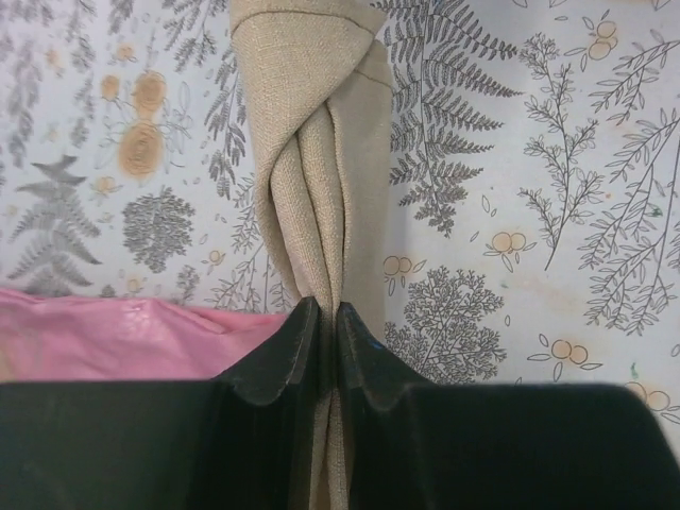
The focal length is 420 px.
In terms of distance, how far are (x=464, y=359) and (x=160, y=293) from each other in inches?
8.01

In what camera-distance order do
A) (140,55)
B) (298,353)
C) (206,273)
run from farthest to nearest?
(140,55) > (206,273) > (298,353)

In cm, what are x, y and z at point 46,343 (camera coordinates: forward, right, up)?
(31.2, -21.6, -6.4)

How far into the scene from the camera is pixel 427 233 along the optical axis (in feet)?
0.754

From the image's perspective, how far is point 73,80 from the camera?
321mm

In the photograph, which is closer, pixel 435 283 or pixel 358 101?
pixel 358 101

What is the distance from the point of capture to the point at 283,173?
143mm

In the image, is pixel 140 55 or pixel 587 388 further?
pixel 140 55

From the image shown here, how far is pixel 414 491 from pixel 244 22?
155mm

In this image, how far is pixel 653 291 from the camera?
0.195m

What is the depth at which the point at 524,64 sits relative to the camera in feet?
0.706

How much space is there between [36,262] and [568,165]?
38.0 cm

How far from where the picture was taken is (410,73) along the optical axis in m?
0.235

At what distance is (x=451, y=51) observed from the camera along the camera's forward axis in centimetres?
22.8

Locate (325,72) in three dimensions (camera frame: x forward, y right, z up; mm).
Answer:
(148, -2, 66)

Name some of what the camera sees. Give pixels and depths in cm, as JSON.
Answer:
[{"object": "roll", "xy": [319, 158], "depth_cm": 14.5}]

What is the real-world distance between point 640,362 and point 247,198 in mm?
231

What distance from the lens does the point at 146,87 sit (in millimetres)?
297
